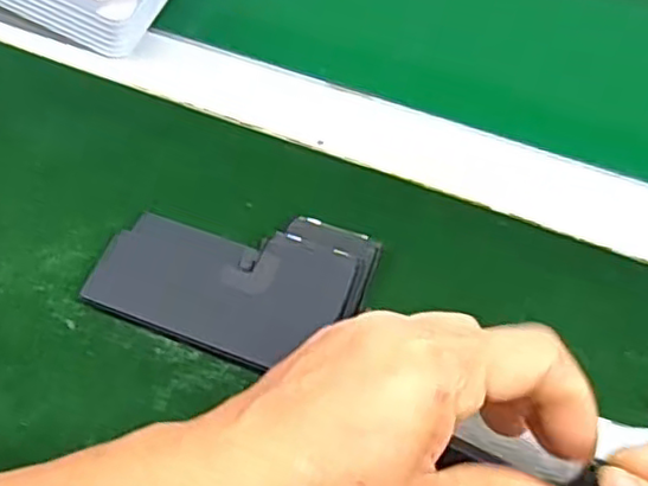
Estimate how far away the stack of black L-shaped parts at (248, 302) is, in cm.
32.8
